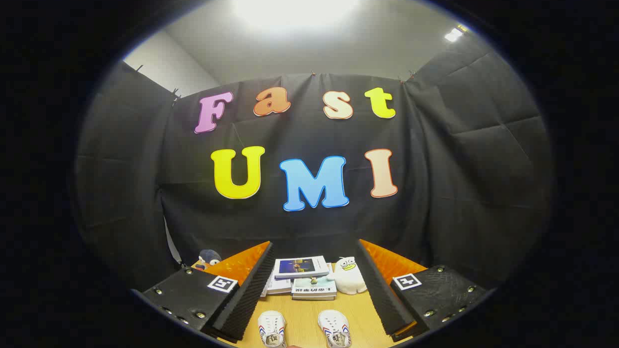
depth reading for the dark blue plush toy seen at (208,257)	50.0 centimetres.
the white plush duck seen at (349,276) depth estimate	47.2 centimetres.
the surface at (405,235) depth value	83.7 centimetres.
